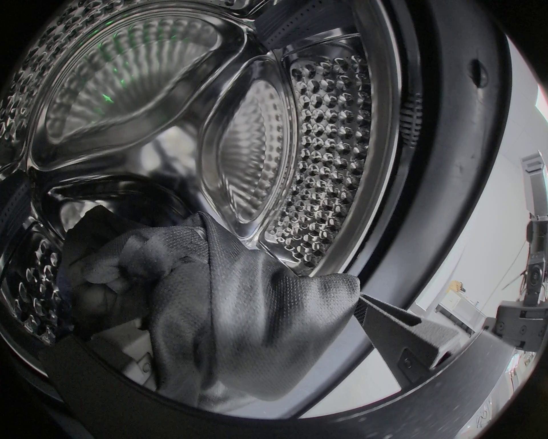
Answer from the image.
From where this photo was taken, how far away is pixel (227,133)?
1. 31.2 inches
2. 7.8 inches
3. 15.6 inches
2

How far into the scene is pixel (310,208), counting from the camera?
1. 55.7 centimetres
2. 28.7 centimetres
2

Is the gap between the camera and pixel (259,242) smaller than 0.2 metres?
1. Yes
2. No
2

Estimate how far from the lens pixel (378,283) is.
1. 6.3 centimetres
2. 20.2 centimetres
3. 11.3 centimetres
3

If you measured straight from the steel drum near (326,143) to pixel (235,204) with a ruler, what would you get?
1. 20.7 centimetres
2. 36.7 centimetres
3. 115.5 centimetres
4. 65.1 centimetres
1

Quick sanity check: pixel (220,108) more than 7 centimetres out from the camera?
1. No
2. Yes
2

